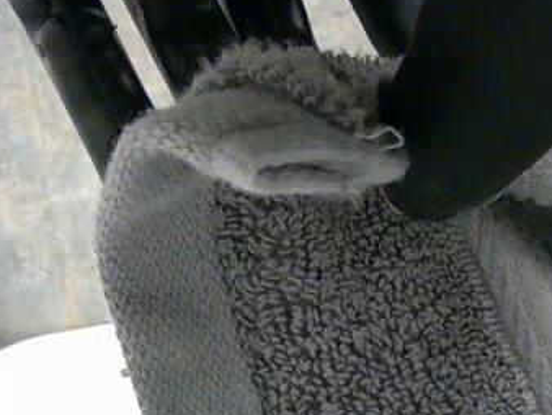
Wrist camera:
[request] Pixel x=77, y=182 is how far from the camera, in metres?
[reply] about 0.631 metres
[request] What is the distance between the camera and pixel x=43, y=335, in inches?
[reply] about 26.0 inches
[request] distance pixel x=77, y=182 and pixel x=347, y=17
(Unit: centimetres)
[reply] about 30.1 centimetres
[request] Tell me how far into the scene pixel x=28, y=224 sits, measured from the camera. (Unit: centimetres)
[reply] about 64.0 centimetres
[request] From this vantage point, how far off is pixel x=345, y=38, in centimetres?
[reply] about 59.4 centimetres
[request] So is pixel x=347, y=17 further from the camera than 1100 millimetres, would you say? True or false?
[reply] false
